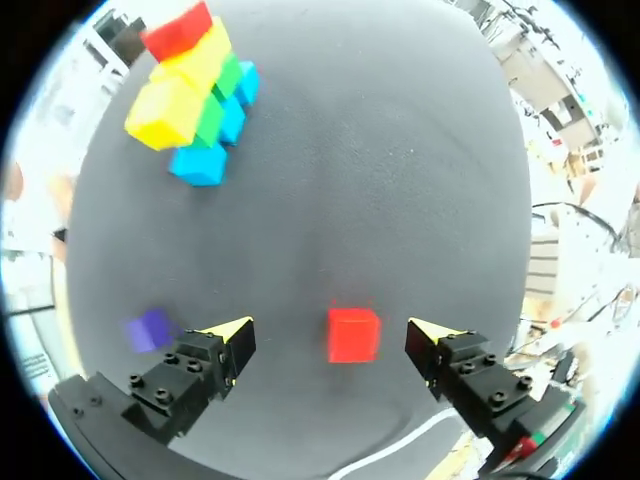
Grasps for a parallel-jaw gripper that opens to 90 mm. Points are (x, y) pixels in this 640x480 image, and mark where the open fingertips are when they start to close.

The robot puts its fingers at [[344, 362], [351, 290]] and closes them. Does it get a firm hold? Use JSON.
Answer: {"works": true}

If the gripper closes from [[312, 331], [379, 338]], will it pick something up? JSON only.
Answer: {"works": true}

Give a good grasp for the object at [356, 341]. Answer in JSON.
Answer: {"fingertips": [[313, 328], [380, 327]]}

